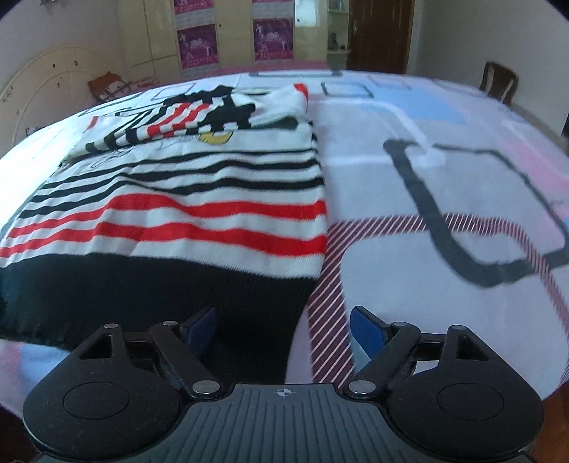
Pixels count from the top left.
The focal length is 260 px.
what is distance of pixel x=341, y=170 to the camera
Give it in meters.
The depth is 0.271 meters.

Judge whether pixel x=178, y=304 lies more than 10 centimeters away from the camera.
Yes

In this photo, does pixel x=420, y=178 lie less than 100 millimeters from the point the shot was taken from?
No

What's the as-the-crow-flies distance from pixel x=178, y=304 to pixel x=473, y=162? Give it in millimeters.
Just about 379 millimeters.

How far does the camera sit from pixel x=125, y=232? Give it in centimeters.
20.4 centimeters from the camera.

